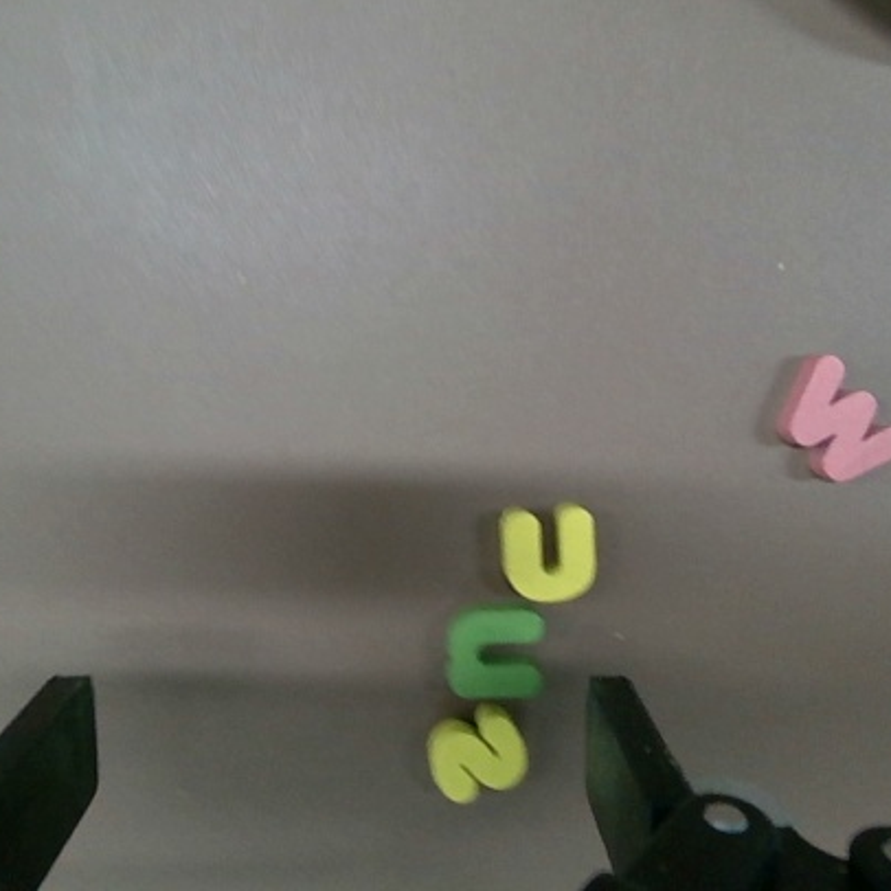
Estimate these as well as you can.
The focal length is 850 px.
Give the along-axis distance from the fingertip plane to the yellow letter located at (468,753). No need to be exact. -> Roughly 5 centimetres.
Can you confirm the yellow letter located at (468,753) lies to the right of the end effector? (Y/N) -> Y.
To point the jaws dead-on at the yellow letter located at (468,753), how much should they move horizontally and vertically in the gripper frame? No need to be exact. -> Right 3 centimetres, then down 4 centimetres.
